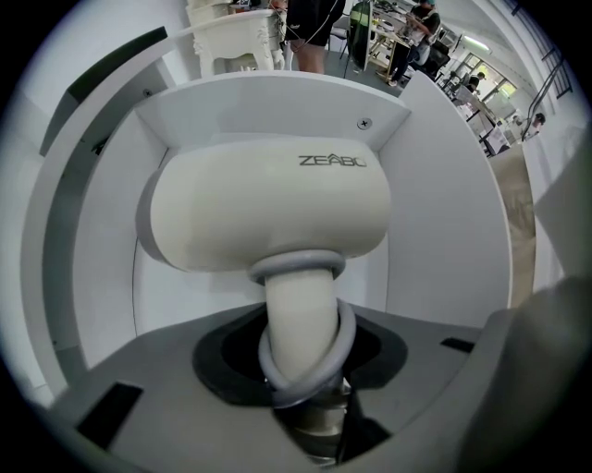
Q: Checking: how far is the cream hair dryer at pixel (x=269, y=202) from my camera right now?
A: about 2.3 inches
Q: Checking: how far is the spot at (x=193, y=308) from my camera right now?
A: about 3.9 inches
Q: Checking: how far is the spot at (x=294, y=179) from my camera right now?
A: about 2.3 inches
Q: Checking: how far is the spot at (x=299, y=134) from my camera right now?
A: about 5.3 inches
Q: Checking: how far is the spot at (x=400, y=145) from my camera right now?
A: about 4.2 inches
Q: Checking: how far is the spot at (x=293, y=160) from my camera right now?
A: about 2.4 inches
